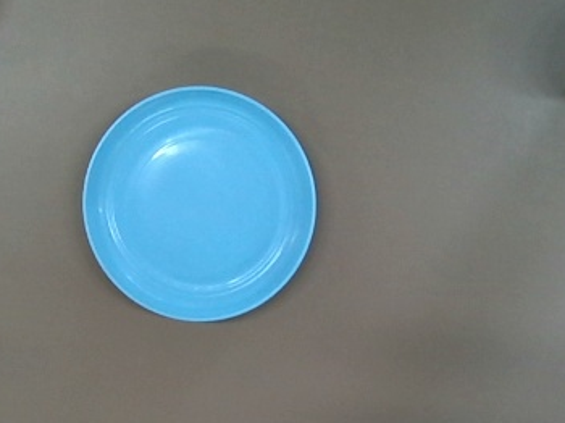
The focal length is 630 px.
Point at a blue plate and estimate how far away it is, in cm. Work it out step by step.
Position in the image: (197, 201)
Opposite edges: (199, 87), (199, 320)
Apparent size = 320 - 87 = 233 px
True size ~ 19.9 cm
Distance = focal length * true size / apparent size = 630 * 19.9 / 233 = 53.8 cm
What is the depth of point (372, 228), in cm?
55.4
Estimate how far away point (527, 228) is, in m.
0.548
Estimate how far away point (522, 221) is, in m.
0.548
